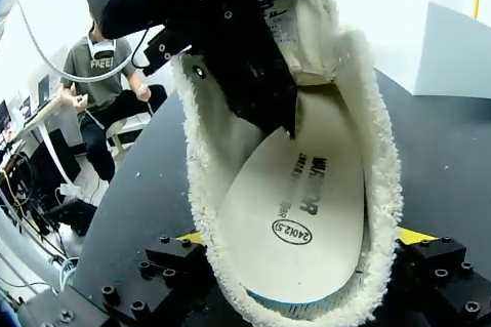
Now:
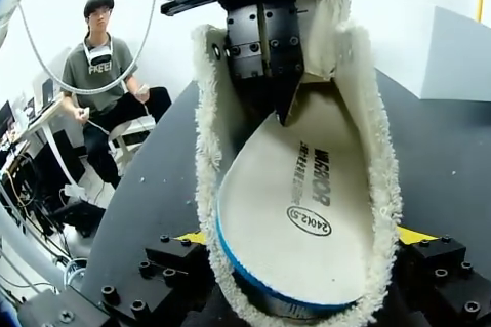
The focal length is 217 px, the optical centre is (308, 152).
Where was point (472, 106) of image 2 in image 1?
[467, 102]
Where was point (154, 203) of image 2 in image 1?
[147, 203]
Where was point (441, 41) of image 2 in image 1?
[436, 38]
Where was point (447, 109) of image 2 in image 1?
[443, 106]
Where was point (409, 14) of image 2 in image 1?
[404, 11]
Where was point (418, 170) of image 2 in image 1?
[414, 168]
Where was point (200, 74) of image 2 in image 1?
moved
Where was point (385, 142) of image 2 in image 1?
moved
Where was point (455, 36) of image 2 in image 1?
[451, 33]
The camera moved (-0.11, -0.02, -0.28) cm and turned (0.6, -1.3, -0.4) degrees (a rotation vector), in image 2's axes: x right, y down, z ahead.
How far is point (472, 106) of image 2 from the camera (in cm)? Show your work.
Same point in image 1: (467, 102)
Lens distortion: too large to triangulate
Depth by eye ~ 27.6 cm
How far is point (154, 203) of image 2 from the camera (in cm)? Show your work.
Same point in image 1: (147, 203)
Lens distortion: too large to triangulate
Depth by eye ~ 13.7 cm
